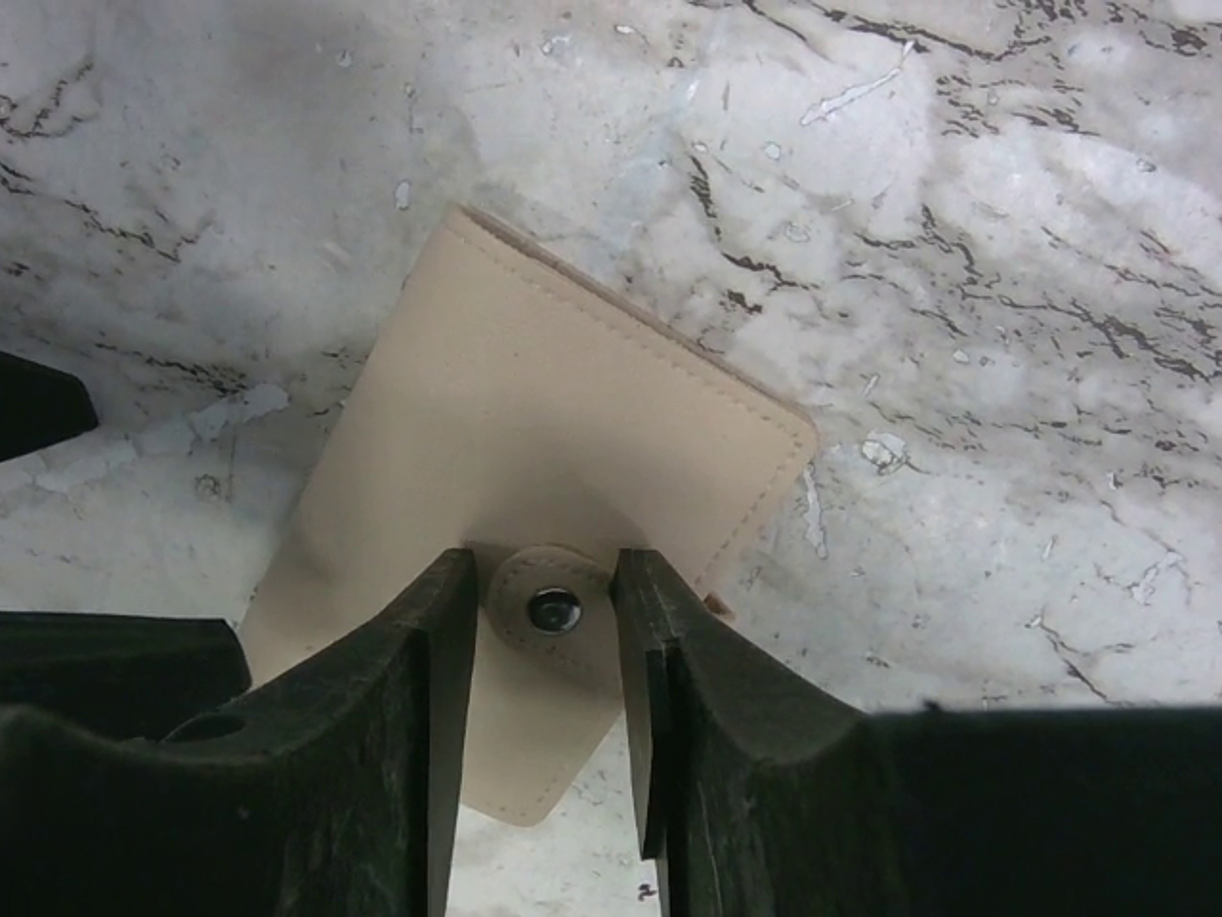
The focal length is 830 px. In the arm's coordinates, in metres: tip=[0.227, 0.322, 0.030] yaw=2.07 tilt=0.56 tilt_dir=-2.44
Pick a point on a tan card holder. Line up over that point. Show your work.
Tan card holder: at (545, 440)
Going straight down, the gripper lands at: (553, 559)
Gap right in the picture ~ -0.001 m
Gap up in the picture ~ 0.022 m
Picture right, in the arm's axes = (cos(yaw), sin(yaw)) = (cos(2.07), sin(2.07)) = (-0.479, 0.878)
Picture up, in the arm's axes = (-sin(yaw), cos(yaw)) = (-0.878, -0.479)
Move = gap right * picture right + gap up * picture up = -0.001 * (-0.479, 0.878) + 0.022 * (-0.878, -0.479) = (-0.019, -0.011) m
Goal = tip + move = (0.227, 0.322) + (-0.019, -0.011) = (0.208, 0.311) m
Distance to move = sqrt((-0.019)**2 + (-0.011)**2) = 0.022 m
Lined up before the move (within 0.02 m)? 0.022 >= 0.02, so no
